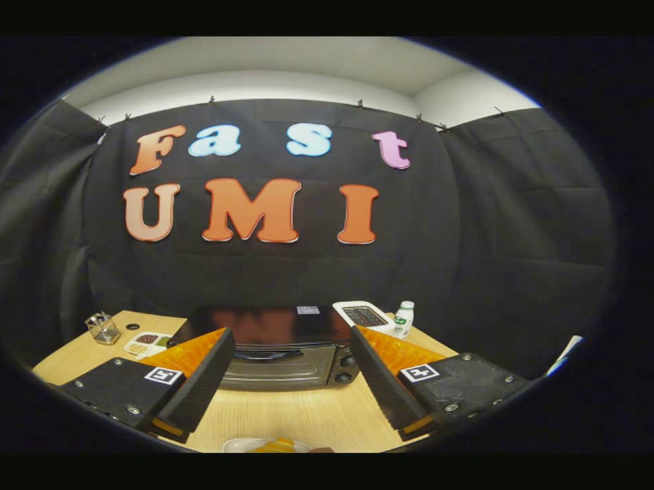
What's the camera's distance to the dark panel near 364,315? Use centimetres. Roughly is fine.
56 centimetres
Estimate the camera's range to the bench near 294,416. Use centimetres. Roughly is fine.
29 centimetres
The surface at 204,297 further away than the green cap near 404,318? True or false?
true
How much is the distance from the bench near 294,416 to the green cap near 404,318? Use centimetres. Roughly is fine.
39 centimetres
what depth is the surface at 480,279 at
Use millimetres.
835 millimetres
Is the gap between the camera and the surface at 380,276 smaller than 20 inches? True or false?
false
